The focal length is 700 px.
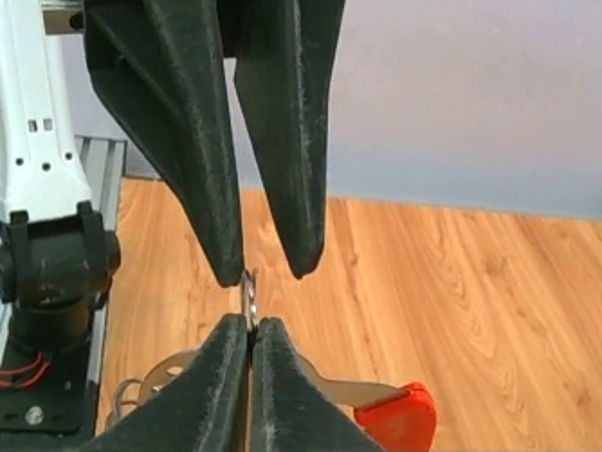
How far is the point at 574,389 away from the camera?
0.701 metres

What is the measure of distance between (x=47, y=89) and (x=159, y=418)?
448mm

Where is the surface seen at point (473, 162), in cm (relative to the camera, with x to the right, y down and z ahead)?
(22.6, -8.2, 93.1)

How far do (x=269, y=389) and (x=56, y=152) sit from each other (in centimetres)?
44.0

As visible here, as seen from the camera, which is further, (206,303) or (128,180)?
(128,180)

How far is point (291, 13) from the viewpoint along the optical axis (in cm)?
15.6

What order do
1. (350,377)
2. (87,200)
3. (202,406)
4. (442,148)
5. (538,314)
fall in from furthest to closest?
1. (442,148)
2. (538,314)
3. (350,377)
4. (87,200)
5. (202,406)

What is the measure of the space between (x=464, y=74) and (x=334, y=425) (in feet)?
2.648

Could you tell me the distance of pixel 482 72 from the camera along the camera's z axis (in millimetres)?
846

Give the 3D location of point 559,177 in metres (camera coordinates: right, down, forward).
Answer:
(0.352, -0.066, 0.966)

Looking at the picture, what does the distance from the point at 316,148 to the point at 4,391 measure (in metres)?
0.482

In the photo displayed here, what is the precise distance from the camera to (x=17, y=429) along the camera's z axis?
0.530m

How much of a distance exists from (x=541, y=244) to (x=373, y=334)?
0.302 metres

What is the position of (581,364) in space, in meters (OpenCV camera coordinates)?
(0.291, 0.145, 0.730)

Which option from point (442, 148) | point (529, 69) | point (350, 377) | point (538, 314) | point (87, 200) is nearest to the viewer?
point (87, 200)

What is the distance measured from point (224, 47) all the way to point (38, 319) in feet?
1.390

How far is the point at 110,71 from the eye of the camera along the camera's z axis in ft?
0.628

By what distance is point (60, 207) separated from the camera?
1.650 ft

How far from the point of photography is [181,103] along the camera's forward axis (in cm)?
15.8

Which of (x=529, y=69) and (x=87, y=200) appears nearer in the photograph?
(x=87, y=200)

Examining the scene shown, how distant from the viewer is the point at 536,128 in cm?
90.7

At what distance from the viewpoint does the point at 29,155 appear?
1.604ft

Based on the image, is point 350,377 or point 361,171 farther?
point 361,171
